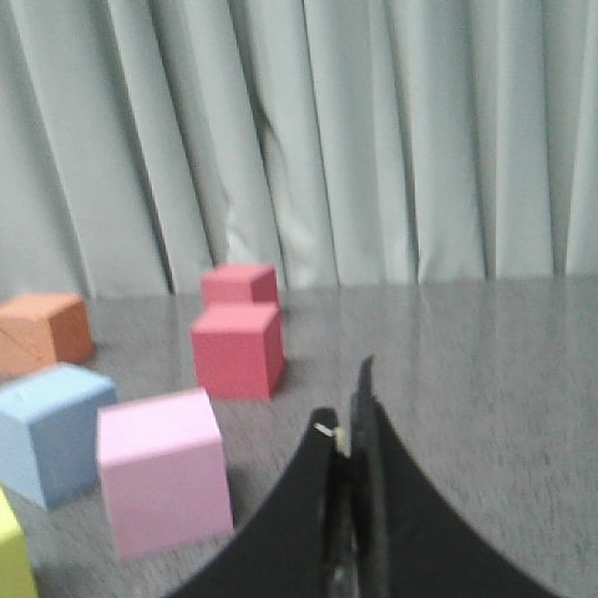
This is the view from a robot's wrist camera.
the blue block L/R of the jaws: Left.
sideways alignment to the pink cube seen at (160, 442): Left: 0.099 m.
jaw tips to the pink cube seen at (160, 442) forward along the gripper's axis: 0.178 m.
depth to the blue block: 0.368 m.
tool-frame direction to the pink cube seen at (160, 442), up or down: Down.
